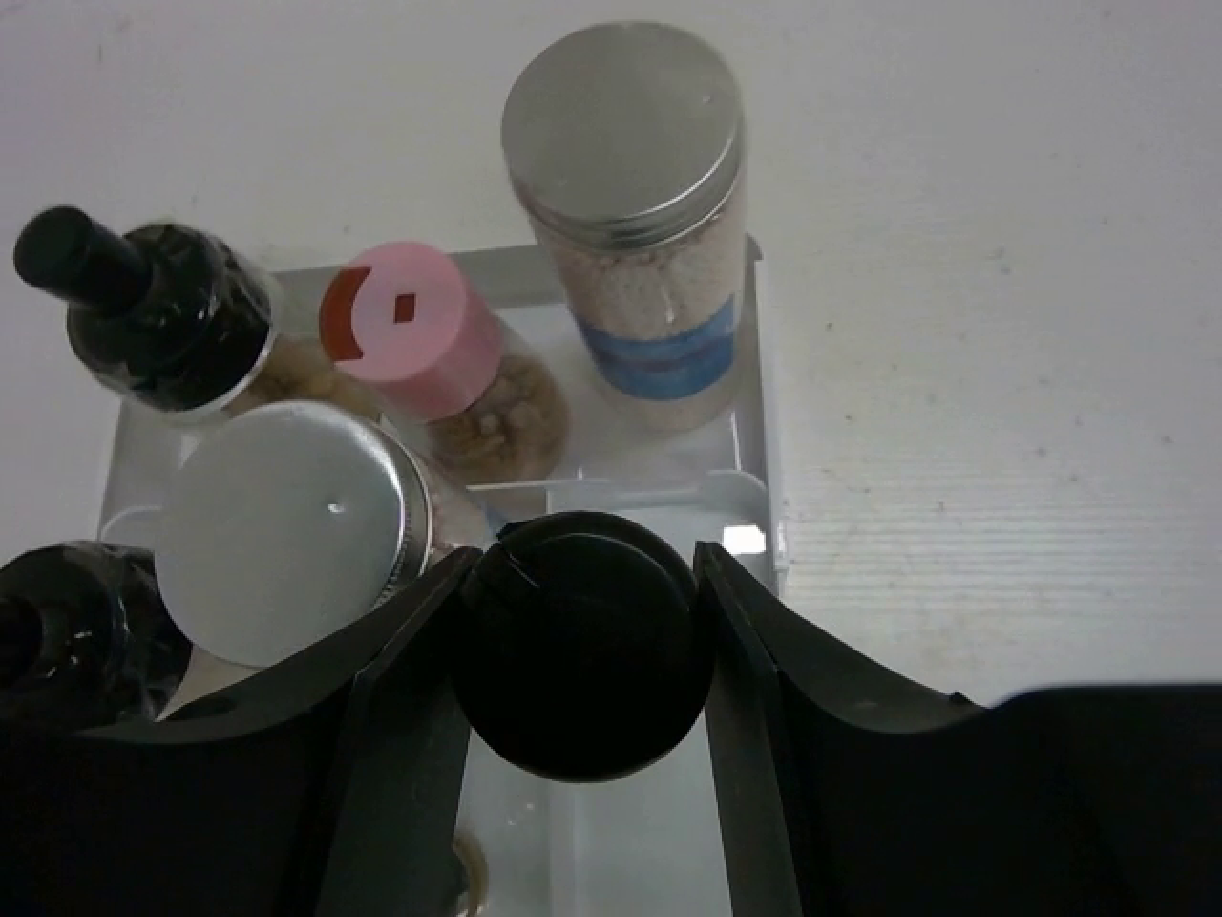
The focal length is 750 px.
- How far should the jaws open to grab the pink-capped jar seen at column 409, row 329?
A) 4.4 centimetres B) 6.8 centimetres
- A
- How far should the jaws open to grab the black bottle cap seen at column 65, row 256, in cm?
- 2.2 centimetres.
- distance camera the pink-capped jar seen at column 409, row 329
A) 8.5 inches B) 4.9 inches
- A
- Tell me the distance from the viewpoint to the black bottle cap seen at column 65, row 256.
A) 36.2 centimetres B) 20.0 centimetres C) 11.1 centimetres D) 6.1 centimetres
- B
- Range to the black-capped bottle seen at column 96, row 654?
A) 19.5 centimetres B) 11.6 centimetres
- A
